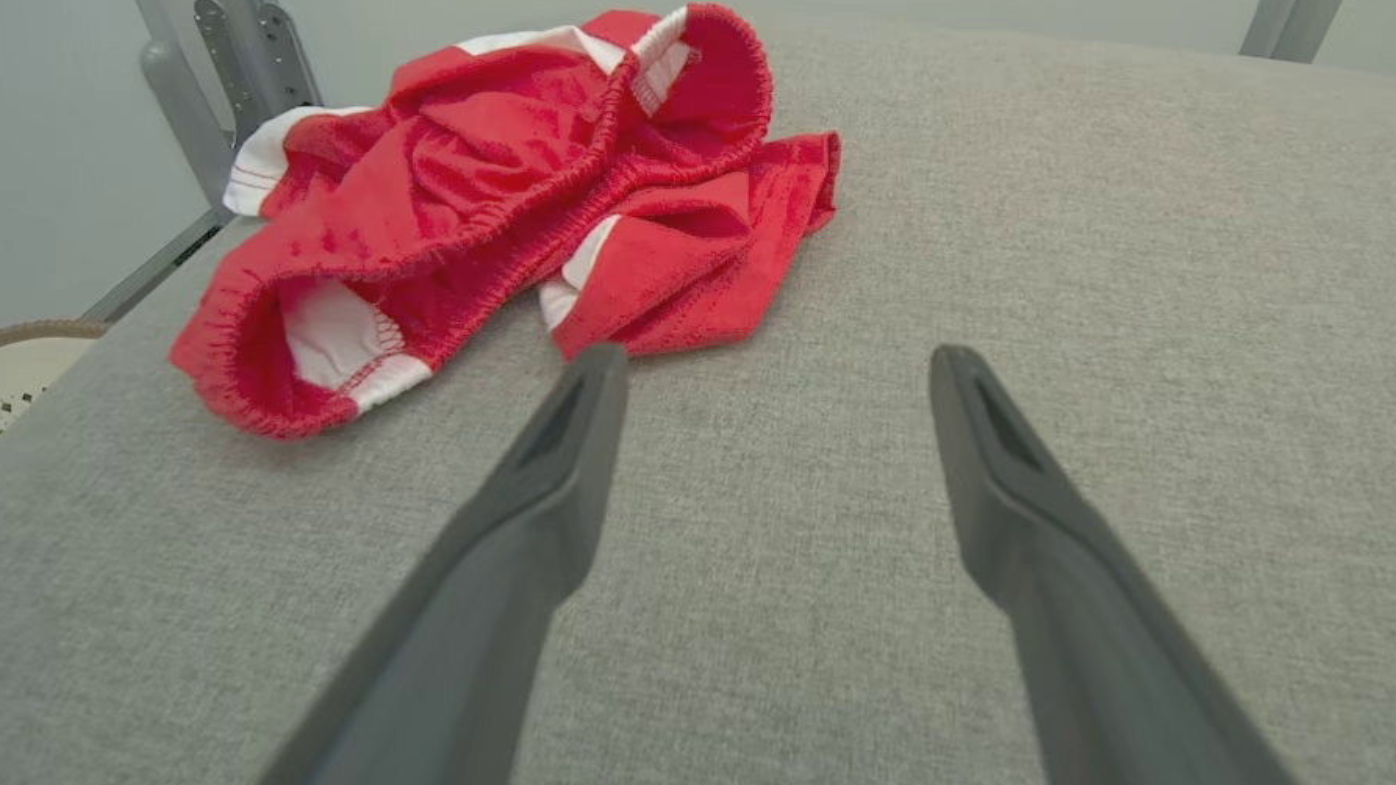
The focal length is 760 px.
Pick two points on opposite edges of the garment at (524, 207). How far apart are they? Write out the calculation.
Real span ~ 17.9 cm
Edges: (214, 276), (836, 138)
Apparent span = sqrt((836 - 214)**2 + (276 - 138)**2) = 637 px
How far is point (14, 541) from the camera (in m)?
0.185
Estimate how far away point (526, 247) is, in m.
0.226
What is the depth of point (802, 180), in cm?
24.6
